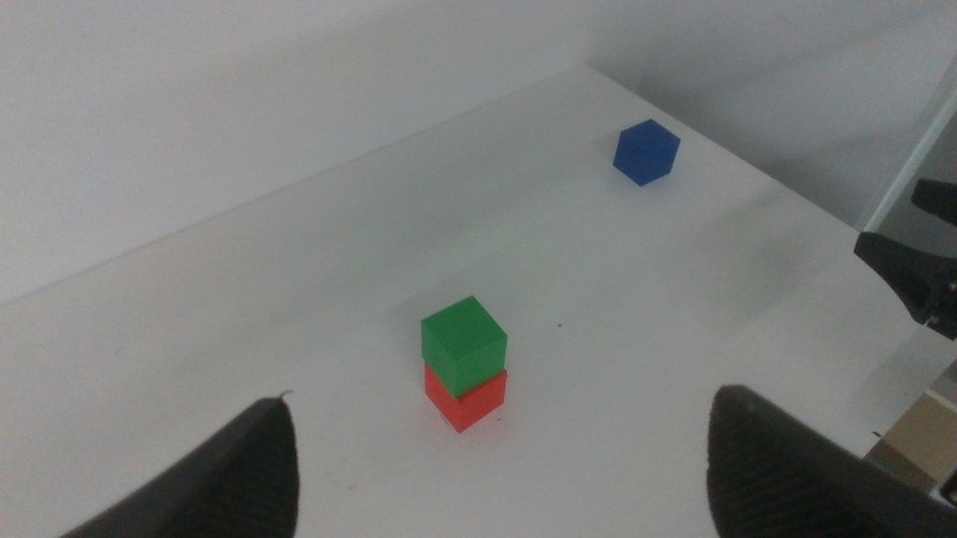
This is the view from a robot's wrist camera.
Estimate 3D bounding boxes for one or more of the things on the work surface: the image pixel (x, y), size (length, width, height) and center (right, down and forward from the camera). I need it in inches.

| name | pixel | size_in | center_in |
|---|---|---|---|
| red cube | [467, 410] | [2.6, 1.4, 1.9] | [-0.5, 4.5, 22.7] |

